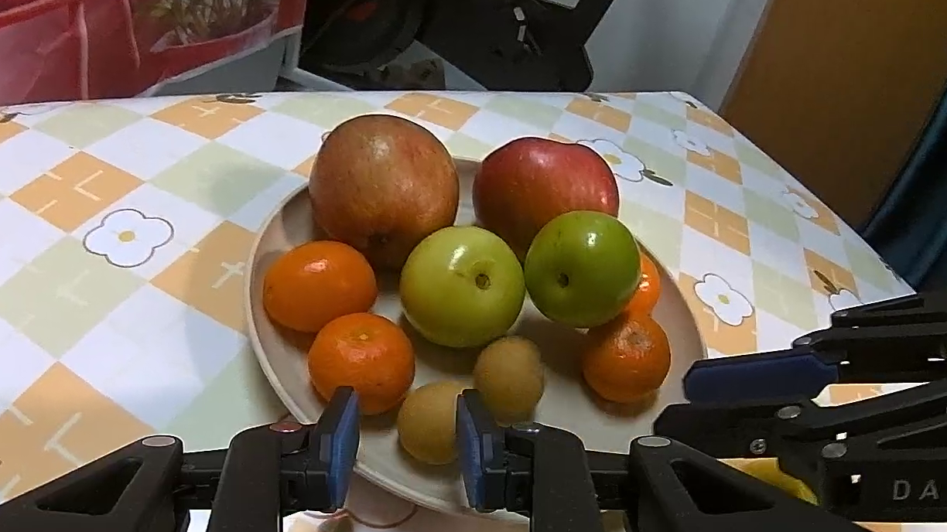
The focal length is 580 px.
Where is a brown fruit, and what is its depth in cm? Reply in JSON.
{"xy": [383, 187], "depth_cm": 22.3}
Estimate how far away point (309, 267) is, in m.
0.209
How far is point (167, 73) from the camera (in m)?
0.922
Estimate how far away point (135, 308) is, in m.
0.220
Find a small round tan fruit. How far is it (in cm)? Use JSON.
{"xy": [425, 414], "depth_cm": 17.3}
